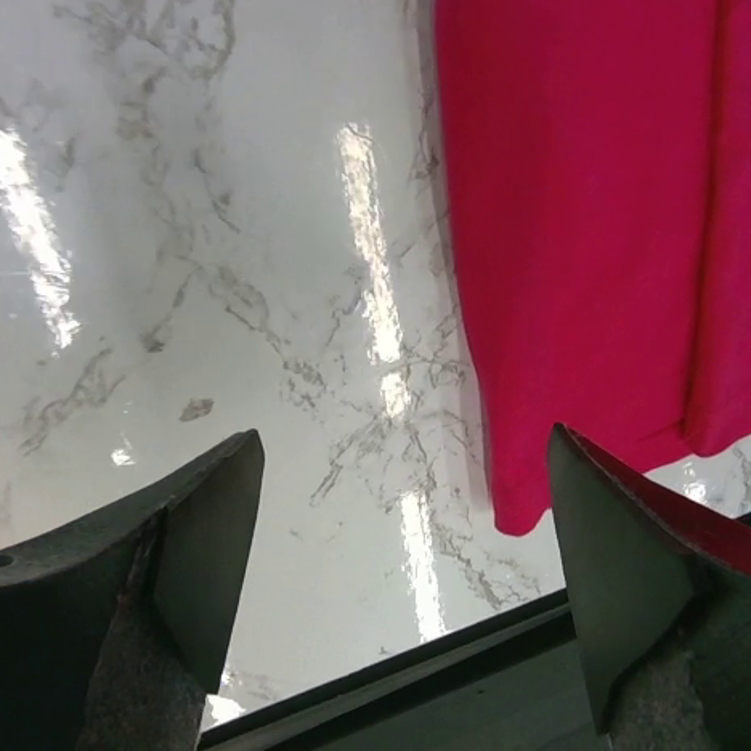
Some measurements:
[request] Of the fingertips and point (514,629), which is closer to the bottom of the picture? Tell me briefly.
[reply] Point (514,629) is nearer the bottom of the picture than the fingertips.
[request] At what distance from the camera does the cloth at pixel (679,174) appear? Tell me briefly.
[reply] Approximately 21.9 cm.
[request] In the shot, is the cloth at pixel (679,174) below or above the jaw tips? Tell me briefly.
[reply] The cloth at pixel (679,174) appears above the jaw tips in the shot.
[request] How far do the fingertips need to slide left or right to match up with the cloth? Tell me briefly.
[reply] Maybe 9.7 cm right.
